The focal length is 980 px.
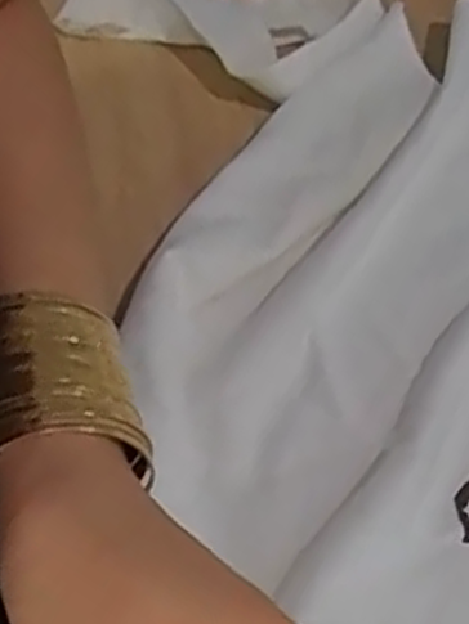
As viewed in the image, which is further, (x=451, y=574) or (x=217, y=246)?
(x=217, y=246)

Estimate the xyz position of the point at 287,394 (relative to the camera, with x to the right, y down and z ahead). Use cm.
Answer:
(2.5, 3.8, 44.5)

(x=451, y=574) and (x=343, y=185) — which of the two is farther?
(x=343, y=185)

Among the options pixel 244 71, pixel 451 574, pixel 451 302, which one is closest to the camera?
pixel 451 574

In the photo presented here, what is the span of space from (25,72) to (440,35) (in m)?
0.292

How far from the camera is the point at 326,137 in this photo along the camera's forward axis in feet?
1.676

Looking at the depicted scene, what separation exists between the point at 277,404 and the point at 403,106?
0.179 metres

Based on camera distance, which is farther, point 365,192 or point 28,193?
point 365,192

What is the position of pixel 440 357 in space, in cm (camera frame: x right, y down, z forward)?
(9.6, 2.1, 44.8)

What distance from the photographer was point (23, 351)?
294mm

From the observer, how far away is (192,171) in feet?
1.754

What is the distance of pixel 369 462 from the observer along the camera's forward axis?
423mm

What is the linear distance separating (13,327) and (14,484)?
0.059m

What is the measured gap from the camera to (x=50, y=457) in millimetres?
259

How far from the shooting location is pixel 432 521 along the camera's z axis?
0.405m

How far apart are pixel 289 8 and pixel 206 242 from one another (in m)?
0.182

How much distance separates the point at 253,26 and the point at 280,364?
0.206 metres

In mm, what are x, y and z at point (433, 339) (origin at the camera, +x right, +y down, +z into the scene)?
(94, 13, 453)

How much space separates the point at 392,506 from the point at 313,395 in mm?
65

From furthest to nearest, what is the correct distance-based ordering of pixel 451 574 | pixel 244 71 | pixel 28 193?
pixel 244 71, pixel 451 574, pixel 28 193

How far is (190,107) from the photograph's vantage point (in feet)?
1.817

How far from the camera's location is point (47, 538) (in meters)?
0.238

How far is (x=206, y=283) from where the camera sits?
46.1 centimetres
